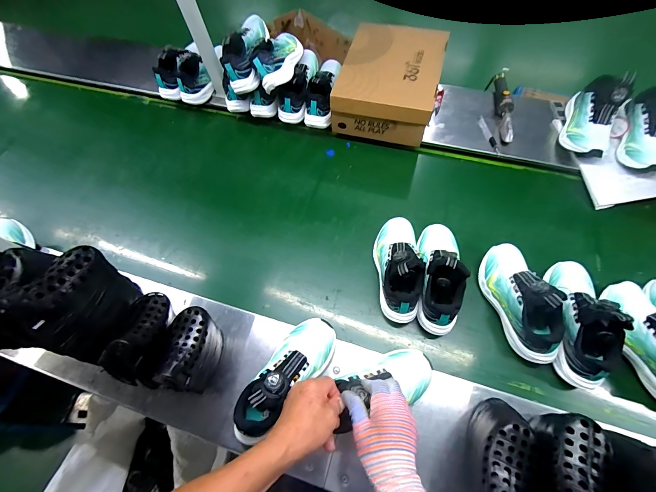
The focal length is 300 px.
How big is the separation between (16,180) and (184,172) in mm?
499

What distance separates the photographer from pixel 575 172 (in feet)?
2.412

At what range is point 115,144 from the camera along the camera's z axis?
934 millimetres

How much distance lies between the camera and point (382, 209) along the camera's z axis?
0.754 meters

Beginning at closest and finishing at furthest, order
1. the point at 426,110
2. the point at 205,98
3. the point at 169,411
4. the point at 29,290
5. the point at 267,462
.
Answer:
the point at 267,462
the point at 29,290
the point at 169,411
the point at 426,110
the point at 205,98

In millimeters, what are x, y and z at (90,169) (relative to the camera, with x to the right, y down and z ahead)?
(-698, -226, 873)

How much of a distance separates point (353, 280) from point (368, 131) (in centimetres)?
40.7

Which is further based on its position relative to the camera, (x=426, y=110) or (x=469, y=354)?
(x=426, y=110)

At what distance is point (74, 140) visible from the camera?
961 millimetres

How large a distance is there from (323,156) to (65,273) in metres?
0.633

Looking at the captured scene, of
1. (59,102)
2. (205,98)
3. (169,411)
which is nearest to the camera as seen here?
(169,411)

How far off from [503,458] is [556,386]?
261mm

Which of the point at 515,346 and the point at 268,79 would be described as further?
the point at 268,79

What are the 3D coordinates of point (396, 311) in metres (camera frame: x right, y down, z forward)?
(0.135, 0.130, 0.588)

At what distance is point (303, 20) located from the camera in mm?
1476

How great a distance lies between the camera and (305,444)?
36.6cm

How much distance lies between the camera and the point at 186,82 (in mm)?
868

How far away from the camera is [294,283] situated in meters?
0.688

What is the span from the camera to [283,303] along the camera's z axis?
0.665 m

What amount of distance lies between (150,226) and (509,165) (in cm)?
94.7

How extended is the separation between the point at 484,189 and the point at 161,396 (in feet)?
2.800

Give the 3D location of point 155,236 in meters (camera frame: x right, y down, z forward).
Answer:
(-0.437, -0.024, 0.750)

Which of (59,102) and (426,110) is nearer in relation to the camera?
(426,110)
